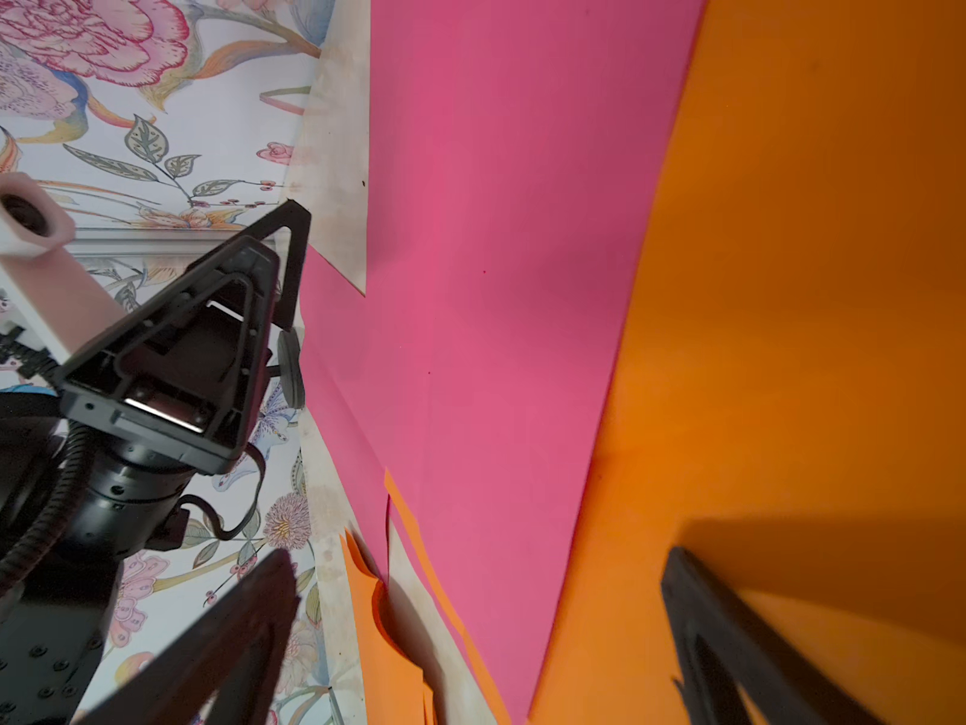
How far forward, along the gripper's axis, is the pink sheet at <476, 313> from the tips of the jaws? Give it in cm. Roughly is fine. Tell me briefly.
The pink sheet at <476, 313>: 8 cm.
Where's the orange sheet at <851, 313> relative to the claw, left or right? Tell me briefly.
Looks like right.
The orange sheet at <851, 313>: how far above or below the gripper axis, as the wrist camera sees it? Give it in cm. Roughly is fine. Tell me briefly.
I'd say 6 cm up.
